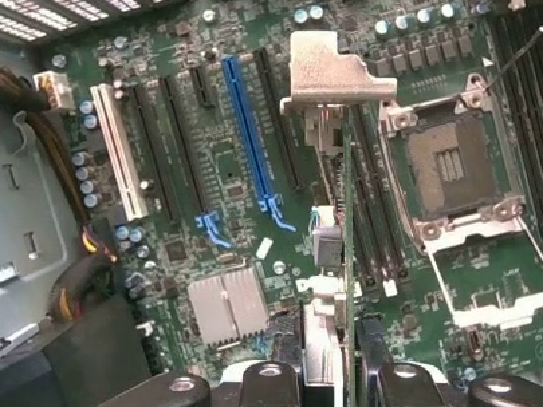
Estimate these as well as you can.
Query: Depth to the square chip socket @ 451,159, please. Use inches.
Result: 13
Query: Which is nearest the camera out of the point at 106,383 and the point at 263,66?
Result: point at 106,383
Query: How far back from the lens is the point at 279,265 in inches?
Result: 13
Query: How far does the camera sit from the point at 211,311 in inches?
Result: 13
